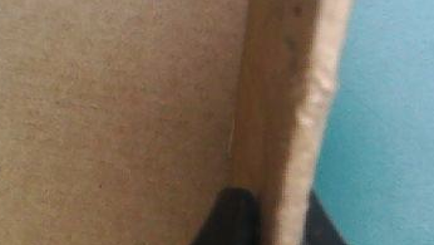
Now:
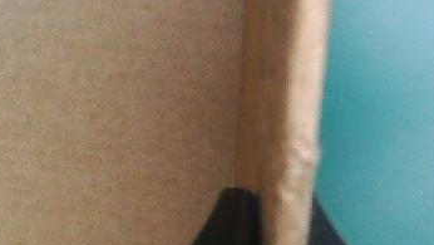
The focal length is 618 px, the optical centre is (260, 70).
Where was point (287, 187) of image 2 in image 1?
moved
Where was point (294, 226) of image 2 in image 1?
moved
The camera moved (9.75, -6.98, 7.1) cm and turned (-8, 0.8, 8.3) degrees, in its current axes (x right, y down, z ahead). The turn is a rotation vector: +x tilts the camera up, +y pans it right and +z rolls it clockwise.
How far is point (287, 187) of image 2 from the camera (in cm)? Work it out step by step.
In image 1: it moved, so can't triangulate
Estimated depth: about 8.1 cm
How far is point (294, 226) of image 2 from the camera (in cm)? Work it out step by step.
In image 1: it moved, so can't triangulate
Estimated depth: about 8.4 cm
